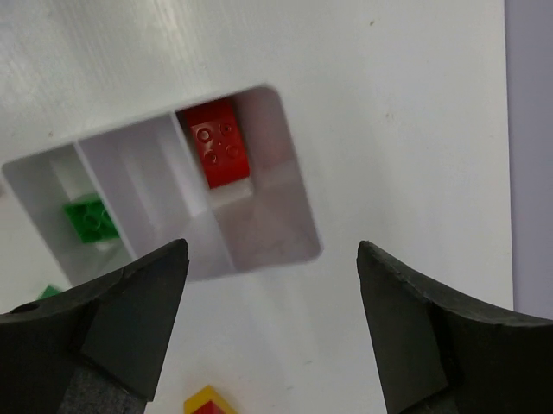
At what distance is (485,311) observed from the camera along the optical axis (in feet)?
0.239

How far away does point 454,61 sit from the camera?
0.321 meters

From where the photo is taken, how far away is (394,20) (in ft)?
0.954

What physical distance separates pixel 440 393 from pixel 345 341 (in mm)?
339

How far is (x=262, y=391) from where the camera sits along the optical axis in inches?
14.64

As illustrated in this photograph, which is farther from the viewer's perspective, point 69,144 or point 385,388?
point 69,144

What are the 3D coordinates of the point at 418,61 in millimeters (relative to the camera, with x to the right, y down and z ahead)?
(124, -132, 310)

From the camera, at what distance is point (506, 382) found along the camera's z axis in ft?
0.176

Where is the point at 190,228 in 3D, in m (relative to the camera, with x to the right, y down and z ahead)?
(-0.073, 0.019, 0.265)

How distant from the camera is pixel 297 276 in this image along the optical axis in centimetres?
34.0

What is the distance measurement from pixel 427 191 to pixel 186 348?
11.46 inches

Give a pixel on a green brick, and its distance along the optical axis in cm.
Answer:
(90, 220), 24.0 cm

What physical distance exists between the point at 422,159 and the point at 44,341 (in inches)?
13.58

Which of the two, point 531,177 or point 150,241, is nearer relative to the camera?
point 150,241

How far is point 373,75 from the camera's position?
0.300 m

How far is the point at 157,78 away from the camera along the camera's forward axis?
25.0 centimetres

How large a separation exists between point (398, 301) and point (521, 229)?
0.407m

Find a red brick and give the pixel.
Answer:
[219, 154]

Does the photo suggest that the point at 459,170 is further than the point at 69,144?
Yes
